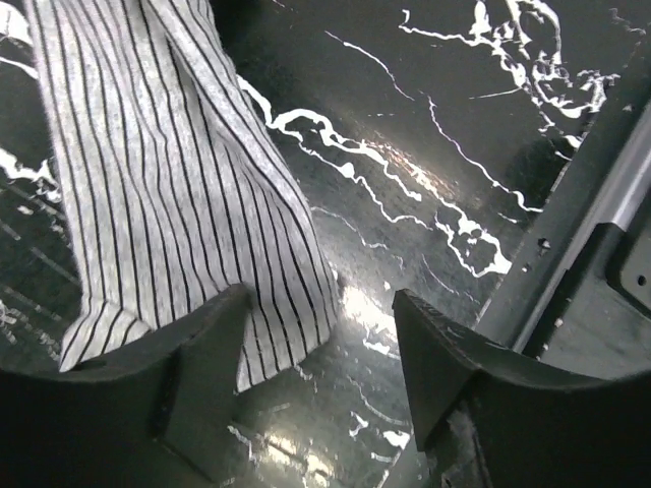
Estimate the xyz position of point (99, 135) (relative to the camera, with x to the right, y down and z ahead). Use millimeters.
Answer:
(-88, -44, 153)

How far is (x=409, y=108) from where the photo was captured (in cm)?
20.0

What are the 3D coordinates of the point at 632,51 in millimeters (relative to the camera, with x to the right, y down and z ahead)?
(181, -117, 233)

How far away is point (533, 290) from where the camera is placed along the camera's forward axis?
23.6 cm

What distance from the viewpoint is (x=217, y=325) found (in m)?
0.101

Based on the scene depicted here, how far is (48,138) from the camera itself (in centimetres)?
16.3

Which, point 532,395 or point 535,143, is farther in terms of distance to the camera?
point 535,143

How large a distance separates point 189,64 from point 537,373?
0.426ft

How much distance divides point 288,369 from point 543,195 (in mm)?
166

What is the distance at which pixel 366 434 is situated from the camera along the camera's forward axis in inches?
7.62

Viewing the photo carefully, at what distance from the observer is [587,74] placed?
0.741ft

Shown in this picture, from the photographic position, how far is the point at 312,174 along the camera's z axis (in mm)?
189

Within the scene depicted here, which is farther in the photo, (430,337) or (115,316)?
(115,316)

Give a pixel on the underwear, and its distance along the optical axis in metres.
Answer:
(174, 173), 0.152 metres

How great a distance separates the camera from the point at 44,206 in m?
0.163

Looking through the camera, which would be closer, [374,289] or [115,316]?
[115,316]

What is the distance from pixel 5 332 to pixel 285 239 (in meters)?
0.121

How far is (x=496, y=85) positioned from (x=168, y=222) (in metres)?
0.181
